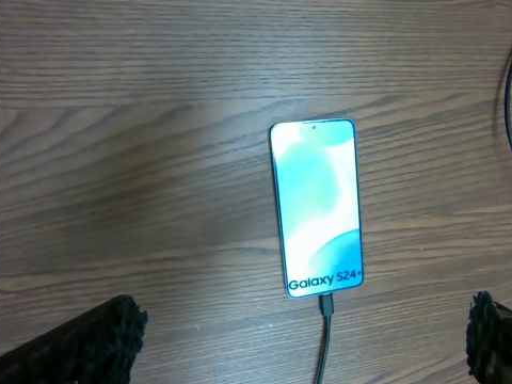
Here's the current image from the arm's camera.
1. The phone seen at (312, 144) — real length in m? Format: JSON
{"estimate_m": 0.156}
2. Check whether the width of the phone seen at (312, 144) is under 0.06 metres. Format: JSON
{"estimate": false}
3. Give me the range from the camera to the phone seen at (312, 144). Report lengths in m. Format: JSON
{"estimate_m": 0.300}
